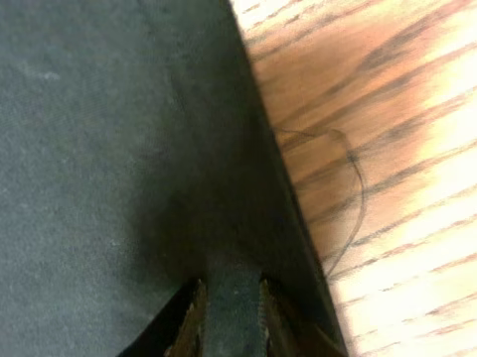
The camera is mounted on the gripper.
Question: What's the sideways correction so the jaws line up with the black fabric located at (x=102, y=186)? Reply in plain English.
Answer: Approximately 0.035 metres to the left.

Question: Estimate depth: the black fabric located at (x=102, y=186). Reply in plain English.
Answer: About 0.087 metres from the camera.

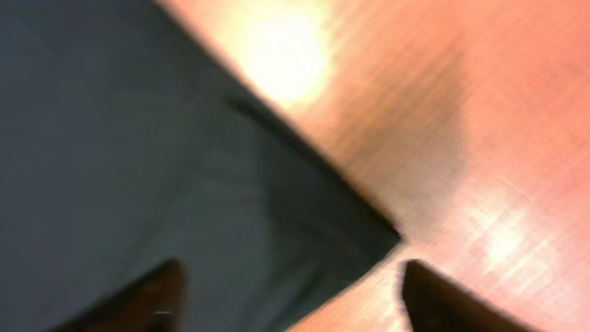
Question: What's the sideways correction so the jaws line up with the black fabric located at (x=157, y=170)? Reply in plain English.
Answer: Approximately 0.091 metres to the left.

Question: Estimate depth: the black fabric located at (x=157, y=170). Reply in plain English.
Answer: About 0.200 metres from the camera.

